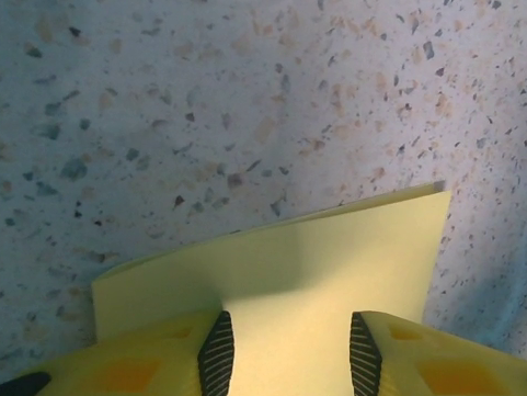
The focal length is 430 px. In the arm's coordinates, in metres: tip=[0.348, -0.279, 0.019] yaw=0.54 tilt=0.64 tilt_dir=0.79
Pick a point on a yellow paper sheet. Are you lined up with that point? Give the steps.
Yellow paper sheet: pixel (291, 280)
Where the gripper would land if it went straight down: (271, 312)
Error right in the picture ≈ 0.005 m
Error up in the picture ≈ 0.007 m
Picture right, in the arm's axes = (cos(yaw), sin(yaw)) = (cos(0.54), sin(0.54)) = (0.858, 0.514)
Picture up, in the arm's axes = (-sin(yaw), cos(yaw)) = (-0.514, 0.858)
Move = error right * picture right + error up * picture up = 0.005 * (0.858, 0.514) + 0.007 * (-0.514, 0.858) = (0.001, 0.009) m
New position = tip + move = (0.348, -0.279) + (0.001, 0.009) = (0.349, -0.270) m
Length of the move = sqrt(0.001^2 + 0.009^2) = 0.009 m
Lined up (within 0.02 m)? 0.009 < 0.02, so yes
